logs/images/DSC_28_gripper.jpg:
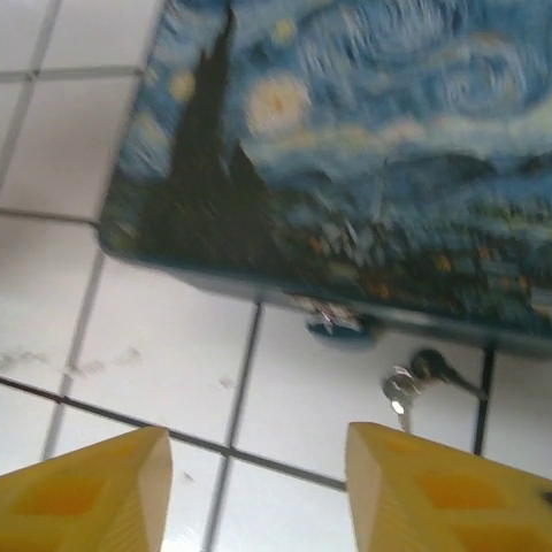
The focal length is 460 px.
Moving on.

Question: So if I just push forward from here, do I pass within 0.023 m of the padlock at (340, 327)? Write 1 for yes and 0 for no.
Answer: 0

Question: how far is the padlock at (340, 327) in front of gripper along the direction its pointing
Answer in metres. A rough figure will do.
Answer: 0.08 m

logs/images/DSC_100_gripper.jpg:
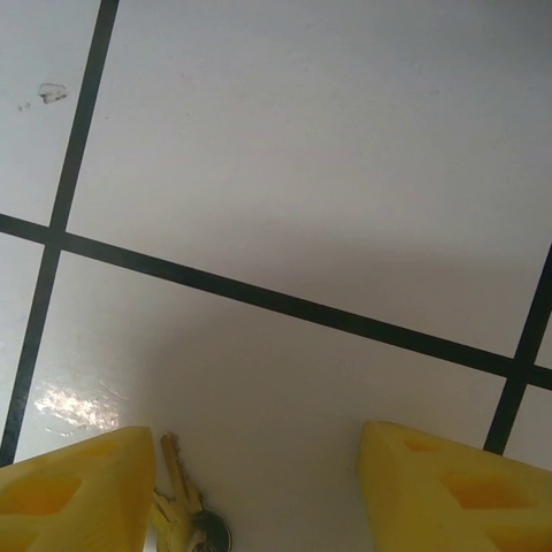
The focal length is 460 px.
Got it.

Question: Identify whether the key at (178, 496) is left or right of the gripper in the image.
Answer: Left

